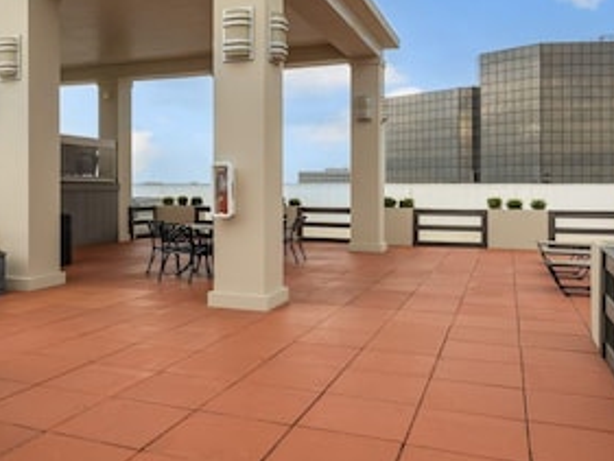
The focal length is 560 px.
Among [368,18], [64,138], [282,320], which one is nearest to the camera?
[282,320]

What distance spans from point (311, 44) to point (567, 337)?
707 centimetres

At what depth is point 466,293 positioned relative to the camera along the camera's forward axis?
659 cm

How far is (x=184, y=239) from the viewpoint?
7764 millimetres

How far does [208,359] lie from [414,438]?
1642 millimetres

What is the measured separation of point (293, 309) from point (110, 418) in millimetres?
2942

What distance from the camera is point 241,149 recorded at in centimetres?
550

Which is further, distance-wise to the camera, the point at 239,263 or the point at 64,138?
the point at 64,138

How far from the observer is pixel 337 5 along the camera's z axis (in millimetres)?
7765

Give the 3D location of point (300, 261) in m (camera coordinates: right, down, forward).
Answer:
(-0.16, 0.48, 9.38)

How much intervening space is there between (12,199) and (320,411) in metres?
4.87

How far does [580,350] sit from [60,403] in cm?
362

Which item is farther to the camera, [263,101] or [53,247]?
[53,247]

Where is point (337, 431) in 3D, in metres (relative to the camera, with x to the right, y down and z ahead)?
(0.13, 0.96, 2.82)

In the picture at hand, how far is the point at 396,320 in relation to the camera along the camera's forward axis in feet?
17.2

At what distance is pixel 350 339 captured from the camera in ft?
14.9

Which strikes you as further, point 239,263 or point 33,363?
point 239,263

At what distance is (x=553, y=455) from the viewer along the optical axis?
8.80ft

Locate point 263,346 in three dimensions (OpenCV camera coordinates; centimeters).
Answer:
(-35, 86, 428)

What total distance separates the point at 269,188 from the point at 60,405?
3.06 metres

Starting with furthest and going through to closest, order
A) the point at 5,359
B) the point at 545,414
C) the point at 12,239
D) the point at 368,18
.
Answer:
the point at 368,18 → the point at 12,239 → the point at 5,359 → the point at 545,414

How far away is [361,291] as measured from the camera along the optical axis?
666 cm

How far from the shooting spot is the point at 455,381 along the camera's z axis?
11.9 ft
